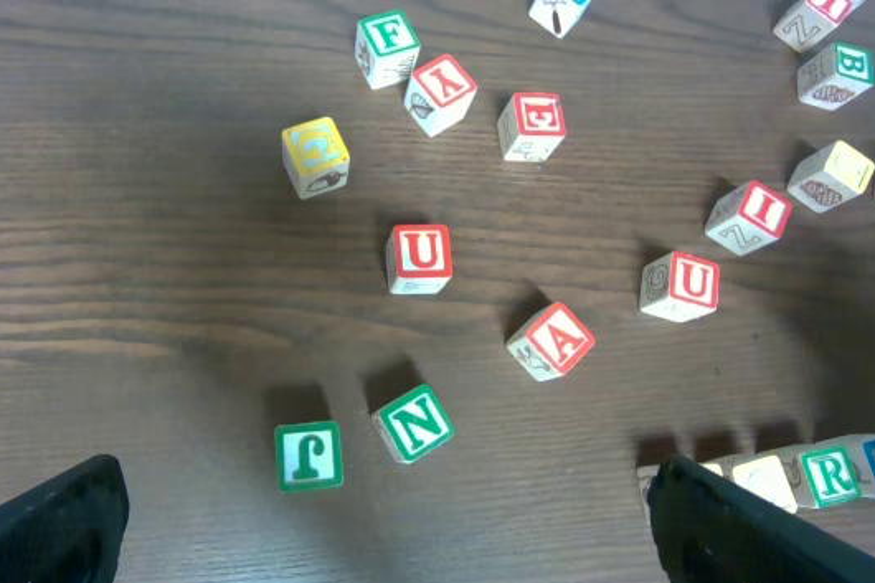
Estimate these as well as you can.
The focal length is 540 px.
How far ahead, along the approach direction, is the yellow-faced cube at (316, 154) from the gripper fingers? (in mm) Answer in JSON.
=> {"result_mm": 229}
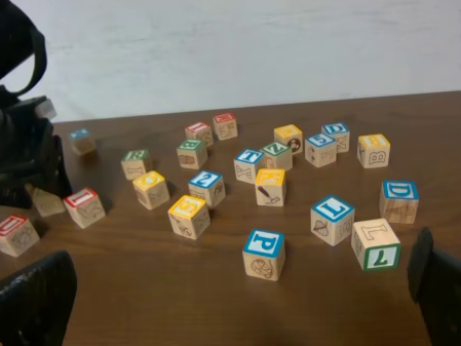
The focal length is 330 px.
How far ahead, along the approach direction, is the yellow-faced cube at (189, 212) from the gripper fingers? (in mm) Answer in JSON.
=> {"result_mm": 212}
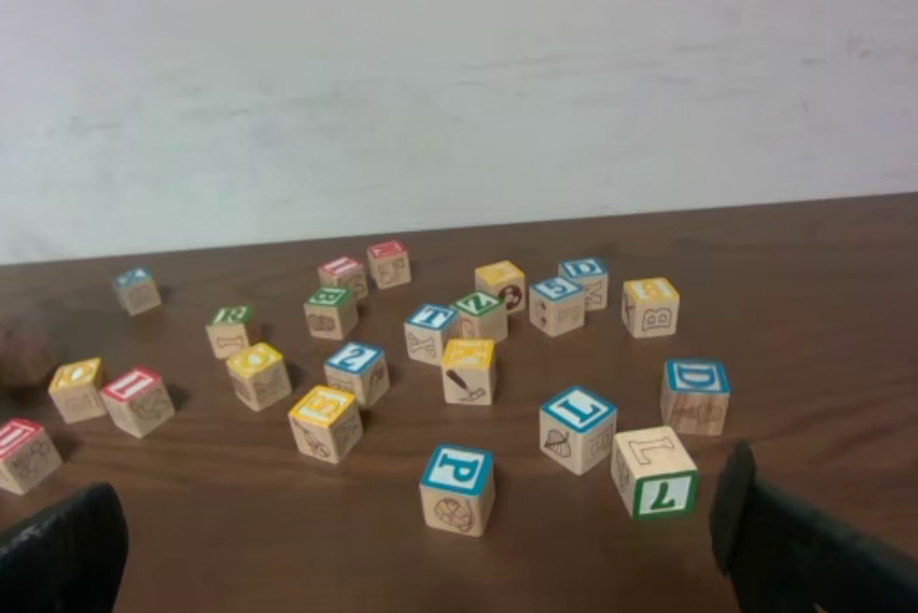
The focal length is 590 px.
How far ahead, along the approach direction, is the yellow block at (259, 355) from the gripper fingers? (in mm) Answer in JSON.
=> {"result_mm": 279}
